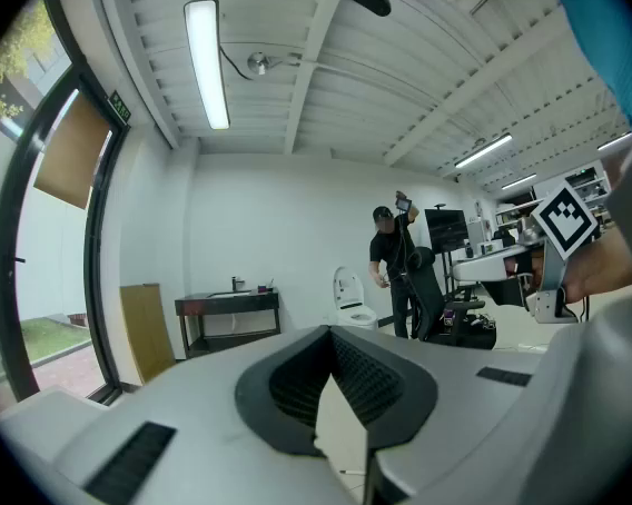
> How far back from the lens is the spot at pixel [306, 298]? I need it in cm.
214.5 cm
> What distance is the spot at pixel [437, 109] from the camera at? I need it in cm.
145.2 cm
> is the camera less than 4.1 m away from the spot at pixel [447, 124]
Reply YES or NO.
YES
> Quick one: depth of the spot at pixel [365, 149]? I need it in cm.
253.1 cm
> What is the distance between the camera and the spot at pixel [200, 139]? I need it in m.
1.838 m
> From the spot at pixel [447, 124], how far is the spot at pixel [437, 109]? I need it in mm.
546 mm
